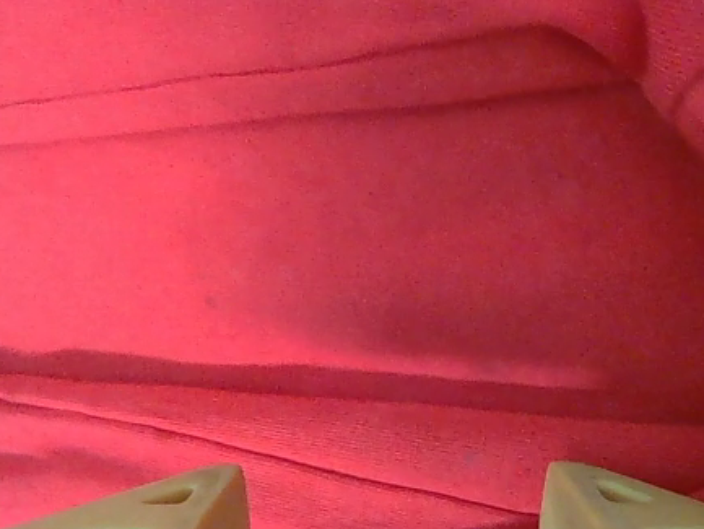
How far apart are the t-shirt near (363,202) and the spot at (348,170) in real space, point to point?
Approx. 0.2in
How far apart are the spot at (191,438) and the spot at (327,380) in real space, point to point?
Approx. 1.3in
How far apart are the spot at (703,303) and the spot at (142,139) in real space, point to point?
Approx. 4.0in
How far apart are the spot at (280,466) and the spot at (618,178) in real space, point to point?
Approx. 3.2in
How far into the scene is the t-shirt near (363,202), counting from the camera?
Approx. 4.2in
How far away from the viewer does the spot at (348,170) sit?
Approx. 4.2in
